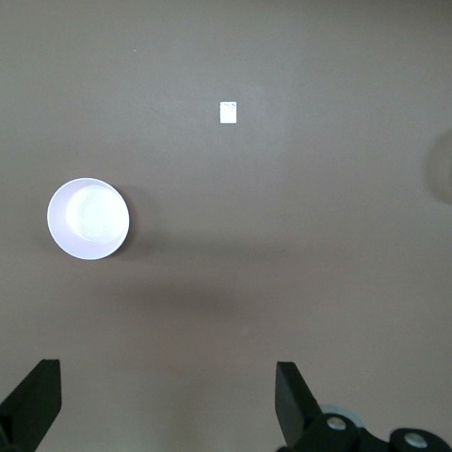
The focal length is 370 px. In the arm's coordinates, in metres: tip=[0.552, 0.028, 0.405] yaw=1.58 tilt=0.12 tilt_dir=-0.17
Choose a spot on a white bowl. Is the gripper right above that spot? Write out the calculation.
White bowl: pixel (88, 216)
Spot straight below the gripper: (192, 216)
Gap right in the image ≈ -0.161 m
Gap up in the image ≈ 0.003 m
Image right, in the arm's axes = (cos(yaw), sin(yaw)) = (cos(1.58), sin(1.58)) = (-0.009, 1.000)
Image up, in the arm's axes = (-sin(yaw), cos(yaw)) = (-1.000, -0.009)
Move = gap right × image right + gap up × image up = -0.161 × (-0.009, 1.000) + 0.003 × (-1.000, -0.009) = (-0.002, -0.161) m
Target = tip + move = (0.552, 0.028) + (-0.002, -0.161) = (0.550, -0.133) m
Length of the move = √((-0.002)² + (-0.161)²) = 0.161 m
Lined up (within 0.02 m)? 0.161 ≥ 0.02, so no
